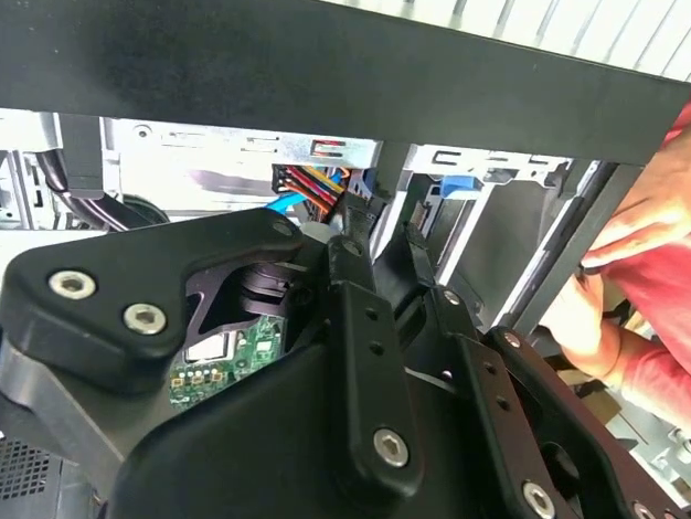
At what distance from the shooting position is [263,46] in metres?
0.113

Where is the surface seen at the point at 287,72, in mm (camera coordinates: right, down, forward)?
(-16, -51, 119)

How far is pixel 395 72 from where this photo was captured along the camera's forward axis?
0.427 feet

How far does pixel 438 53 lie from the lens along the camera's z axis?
0.429ft

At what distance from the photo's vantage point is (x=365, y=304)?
0.314 feet

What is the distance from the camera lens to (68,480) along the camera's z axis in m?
0.279

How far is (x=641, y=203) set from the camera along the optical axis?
0.432 metres

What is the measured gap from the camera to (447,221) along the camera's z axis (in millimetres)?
208

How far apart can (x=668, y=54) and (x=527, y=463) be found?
1.537 ft

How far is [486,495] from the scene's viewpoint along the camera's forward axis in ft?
0.236

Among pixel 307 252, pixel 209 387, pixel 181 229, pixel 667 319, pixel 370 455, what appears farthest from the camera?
pixel 667 319

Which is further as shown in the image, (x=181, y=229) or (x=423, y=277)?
(x=423, y=277)

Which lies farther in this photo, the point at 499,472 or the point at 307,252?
the point at 307,252

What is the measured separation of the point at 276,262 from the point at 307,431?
0.050 meters

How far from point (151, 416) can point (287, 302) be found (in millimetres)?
51

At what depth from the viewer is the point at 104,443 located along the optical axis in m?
0.065

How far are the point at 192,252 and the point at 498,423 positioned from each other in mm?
70

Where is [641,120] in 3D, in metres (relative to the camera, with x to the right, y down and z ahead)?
(0.123, -0.057, 0.178)

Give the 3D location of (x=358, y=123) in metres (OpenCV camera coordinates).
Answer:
(0.004, -0.043, 0.137)

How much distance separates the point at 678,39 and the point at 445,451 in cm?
47.4

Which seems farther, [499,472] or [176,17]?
[176,17]

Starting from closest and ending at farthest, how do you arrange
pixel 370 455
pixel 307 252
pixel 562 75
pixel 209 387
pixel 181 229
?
pixel 370 455, pixel 181 229, pixel 307 252, pixel 562 75, pixel 209 387

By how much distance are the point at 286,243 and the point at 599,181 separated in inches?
6.38
